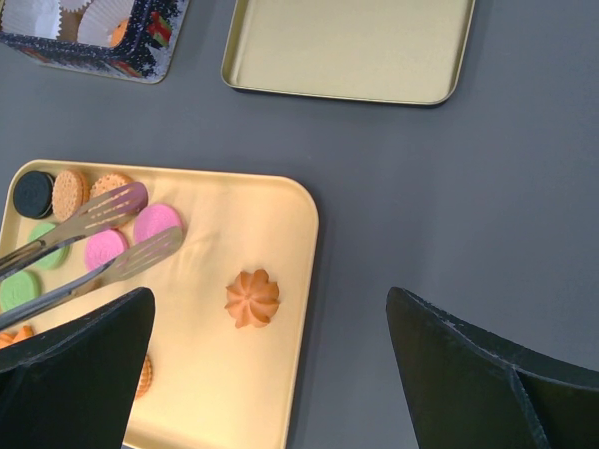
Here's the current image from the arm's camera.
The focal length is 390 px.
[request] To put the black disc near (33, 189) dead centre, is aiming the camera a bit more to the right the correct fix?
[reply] no
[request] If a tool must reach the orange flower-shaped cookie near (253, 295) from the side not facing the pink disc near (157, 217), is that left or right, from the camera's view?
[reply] right
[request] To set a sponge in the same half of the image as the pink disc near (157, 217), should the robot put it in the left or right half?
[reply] left
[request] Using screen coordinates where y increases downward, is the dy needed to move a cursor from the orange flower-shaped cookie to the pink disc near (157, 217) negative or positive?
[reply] negative
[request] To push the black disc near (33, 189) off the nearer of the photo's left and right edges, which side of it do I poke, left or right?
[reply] right
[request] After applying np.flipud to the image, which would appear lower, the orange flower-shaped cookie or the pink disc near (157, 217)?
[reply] the pink disc
